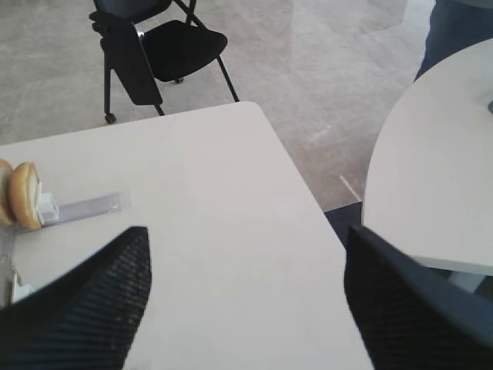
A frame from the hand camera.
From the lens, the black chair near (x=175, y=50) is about 1843 millimetres away.
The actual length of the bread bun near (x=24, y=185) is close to 86 millimetres.
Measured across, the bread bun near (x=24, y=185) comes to 38 millimetres.
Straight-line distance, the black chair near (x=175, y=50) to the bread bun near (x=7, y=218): 1501 millimetres.
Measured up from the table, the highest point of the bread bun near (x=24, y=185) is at 94 millimetres.
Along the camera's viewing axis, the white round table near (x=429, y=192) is 672 millimetres out.
